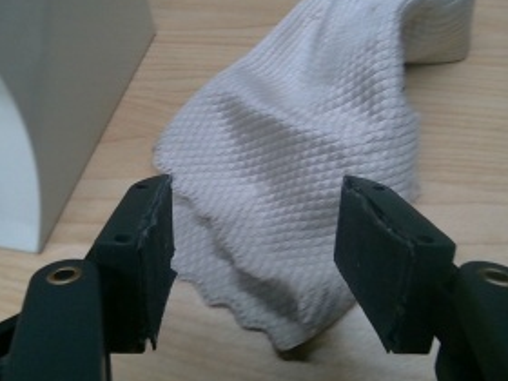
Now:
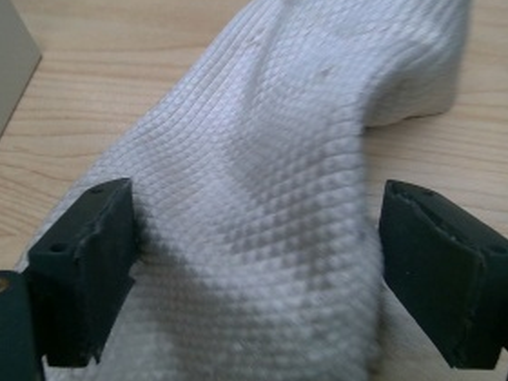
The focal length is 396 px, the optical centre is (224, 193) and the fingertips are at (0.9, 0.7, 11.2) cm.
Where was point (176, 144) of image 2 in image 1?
[264, 75]
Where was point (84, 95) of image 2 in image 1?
[189, 55]
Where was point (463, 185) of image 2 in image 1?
[477, 104]
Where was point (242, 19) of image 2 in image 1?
[305, 4]
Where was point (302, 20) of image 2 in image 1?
out of view
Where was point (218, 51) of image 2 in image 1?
[289, 23]
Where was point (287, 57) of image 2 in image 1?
[343, 14]
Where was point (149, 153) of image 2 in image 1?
[244, 78]
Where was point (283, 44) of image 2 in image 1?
[339, 9]
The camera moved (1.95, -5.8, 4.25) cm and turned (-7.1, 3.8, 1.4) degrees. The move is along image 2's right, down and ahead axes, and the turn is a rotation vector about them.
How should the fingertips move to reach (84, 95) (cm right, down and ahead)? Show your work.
Same point in image 1: (189, 55)
Lens distortion: small
Without the rotation = (189, 55) rotated by (7.1, -3.8, -1.4) degrees = (155, -3)
Parallax in y = -3 − 95 = -98 px
Pixels from centre = -3 − 193 = -196 px
Depth = (focal length × move down − pixels from centre × move ahead) ÷ parallax = (396 × (-5.8) − (-196) × 4.25) ÷ (-98) = (-2296.8 − (-833)) ÷ (-98) = -1463.8 ÷ (-98) = 14.9 cm
Right of the camera = (x − centre x) × depth ÷ focal length = (84 − 224) × 14.9 ÷ 396 = -5.3 cm
Down from the camera = (y − centre y) × depth ÷ focal length = (95 − 193) × 14.9 ÷ 396 = -3.7 cm
From the fingertips = (right, down, depth) − fingertips = (-5.3, -3.7, 14.9) − (0.9, 0.7, 11.2) = (-6.2, -4.4, 3.7) cm
Between the fingers? no
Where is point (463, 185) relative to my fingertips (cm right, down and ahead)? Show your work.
Same point in image 1: (477, 104)
Lens distortion: small
Without the rotation = (477, 104) rotated by (7.1, -3.8, -1.4) degrees = (447, 49)
Parallax in y = 49 − 185 = -136 px
Pixels from centre = 49 − 193 = -144 px
Depth = (focal length × move down − pixels from centre × move ahead) ÷ parallax = (396 × (-5.8) − (-144) × 4.25) ÷ (-136) = (-2296.8 − (-612)) ÷ (-136) = -1684.8 ÷ (-136) = 12.4 cm
Right of the camera = (x − centre x) × depth ÷ focal length = (463 − 224) × 12.4 ÷ 396 = 7.5 cm
Down from the camera = (y − centre y) × depth ÷ focal length = (185 − 193) × 12.4 ÷ 396 = -0.3 cm
From the fingertips = (right, down, depth) − fingertips = (7.5, -0.3, 12.4) − (0.9, 0.7, 11.2) = (6.6, -1.0, 1.2) cm
Between the fingers? no
